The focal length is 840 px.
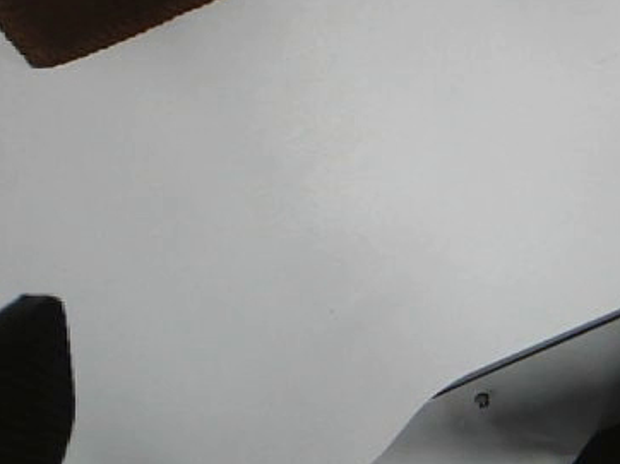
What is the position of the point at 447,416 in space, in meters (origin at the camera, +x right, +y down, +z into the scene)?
(0.048, 0.064, 0.302)

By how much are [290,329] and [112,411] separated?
6.4 cm

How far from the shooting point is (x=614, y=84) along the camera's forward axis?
0.761 ft

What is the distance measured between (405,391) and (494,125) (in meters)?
0.10

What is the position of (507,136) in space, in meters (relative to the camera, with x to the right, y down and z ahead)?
(0.057, -0.027, 0.239)

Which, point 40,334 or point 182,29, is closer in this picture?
point 40,334

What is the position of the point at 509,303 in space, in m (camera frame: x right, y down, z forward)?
(0.065, 0.023, 0.275)

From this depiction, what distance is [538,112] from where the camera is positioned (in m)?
0.23

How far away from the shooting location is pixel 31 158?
9.10 inches

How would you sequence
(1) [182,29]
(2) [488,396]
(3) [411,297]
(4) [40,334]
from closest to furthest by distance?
1. (4) [40,334]
2. (1) [182,29]
3. (3) [411,297]
4. (2) [488,396]

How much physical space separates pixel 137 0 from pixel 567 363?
18.7 cm

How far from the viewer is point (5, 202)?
0.24 metres

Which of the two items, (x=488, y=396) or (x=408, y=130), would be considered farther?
(x=488, y=396)

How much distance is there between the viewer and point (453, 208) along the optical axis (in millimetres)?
252

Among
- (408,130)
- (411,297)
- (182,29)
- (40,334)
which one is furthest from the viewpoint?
(411,297)

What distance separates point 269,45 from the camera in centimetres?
21.7

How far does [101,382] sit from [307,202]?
3.57 inches

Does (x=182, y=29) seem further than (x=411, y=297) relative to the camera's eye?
No

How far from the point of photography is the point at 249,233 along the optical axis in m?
0.25

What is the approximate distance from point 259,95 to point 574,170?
97 millimetres

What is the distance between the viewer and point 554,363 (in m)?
0.29

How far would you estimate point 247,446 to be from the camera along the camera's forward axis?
0.30m

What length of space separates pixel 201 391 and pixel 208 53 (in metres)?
0.12
